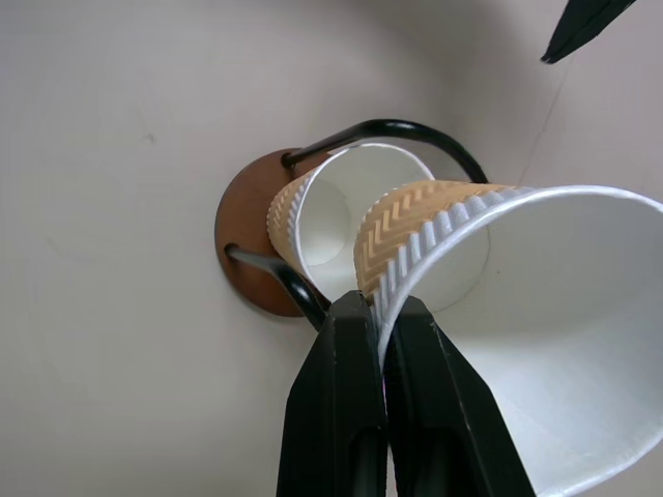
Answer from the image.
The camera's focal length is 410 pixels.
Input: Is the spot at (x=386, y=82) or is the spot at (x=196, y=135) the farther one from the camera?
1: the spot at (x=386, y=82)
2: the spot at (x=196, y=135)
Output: 1
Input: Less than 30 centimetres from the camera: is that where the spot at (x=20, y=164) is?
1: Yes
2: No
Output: 1
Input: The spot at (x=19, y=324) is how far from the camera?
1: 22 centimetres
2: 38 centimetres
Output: 1
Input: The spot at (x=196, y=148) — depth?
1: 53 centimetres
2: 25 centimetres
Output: 2
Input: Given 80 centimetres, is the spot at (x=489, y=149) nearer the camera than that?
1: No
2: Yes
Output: 2
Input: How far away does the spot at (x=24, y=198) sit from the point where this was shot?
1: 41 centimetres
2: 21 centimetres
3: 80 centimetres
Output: 2
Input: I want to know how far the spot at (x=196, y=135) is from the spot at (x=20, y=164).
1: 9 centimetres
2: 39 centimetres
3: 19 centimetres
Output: 1
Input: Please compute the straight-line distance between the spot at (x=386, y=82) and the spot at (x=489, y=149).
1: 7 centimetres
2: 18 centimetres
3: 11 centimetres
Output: 3
